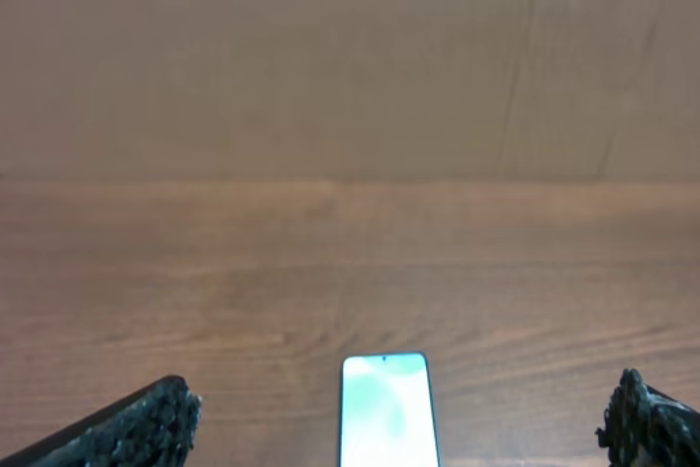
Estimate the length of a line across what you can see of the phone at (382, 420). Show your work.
Real size ≈ 7.4 cm
Opposite edges: (341, 420), (434, 420)
Apparent size = 434 - 341 = 93 px
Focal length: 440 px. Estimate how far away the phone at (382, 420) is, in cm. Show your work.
Depth = focal length · real size / apparent size = 440 · 7.4 / 93 = 35.0 cm
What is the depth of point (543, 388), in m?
0.382
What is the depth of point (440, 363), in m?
0.398
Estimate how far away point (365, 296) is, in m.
0.453
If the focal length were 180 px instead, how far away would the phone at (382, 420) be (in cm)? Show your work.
Depth = focal length · real size / apparent size = 180 · 7.4 / 93 = 14.3 cm
